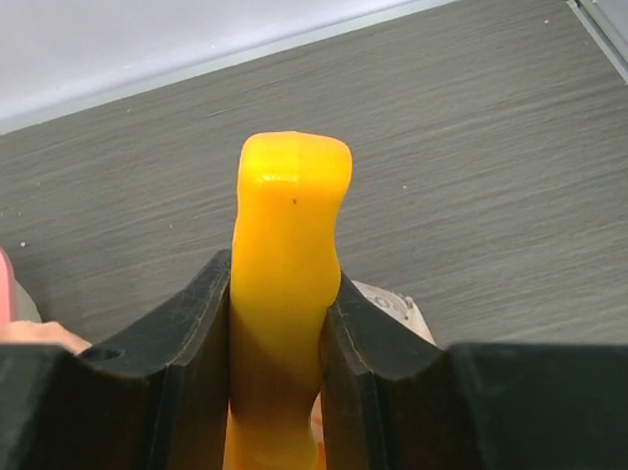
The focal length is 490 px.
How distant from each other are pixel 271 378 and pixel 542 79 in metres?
0.408

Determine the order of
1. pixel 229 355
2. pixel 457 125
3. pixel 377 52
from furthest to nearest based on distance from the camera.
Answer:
pixel 377 52, pixel 457 125, pixel 229 355

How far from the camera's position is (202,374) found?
0.086m

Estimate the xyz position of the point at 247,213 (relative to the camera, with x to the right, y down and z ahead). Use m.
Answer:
(-0.013, -0.004, 0.092)

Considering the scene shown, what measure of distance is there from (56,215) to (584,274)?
43.9 cm

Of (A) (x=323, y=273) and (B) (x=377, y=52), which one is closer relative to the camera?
(A) (x=323, y=273)

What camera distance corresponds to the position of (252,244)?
9.4 cm

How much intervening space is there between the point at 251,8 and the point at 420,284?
0.323 meters

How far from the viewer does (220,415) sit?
11.1 centimetres

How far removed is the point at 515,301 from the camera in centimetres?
34.5

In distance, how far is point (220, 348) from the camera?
10.6cm

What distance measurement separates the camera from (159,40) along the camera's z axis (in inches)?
19.28

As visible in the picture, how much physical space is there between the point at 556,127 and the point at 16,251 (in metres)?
0.479

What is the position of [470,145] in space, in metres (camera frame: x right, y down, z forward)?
(0.127, -0.074, 0.405)

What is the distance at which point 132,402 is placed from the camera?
48 millimetres

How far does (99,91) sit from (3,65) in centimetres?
9.5

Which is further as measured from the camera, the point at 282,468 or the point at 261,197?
the point at 282,468

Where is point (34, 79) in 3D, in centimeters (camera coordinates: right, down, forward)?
(-29.9, -16.7, 49.5)

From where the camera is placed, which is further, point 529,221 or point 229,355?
point 529,221

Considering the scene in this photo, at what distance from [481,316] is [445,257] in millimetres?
49

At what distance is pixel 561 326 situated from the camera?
33.4 cm

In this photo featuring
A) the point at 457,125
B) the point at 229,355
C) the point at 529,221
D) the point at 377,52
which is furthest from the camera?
the point at 377,52

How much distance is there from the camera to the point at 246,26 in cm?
49.8
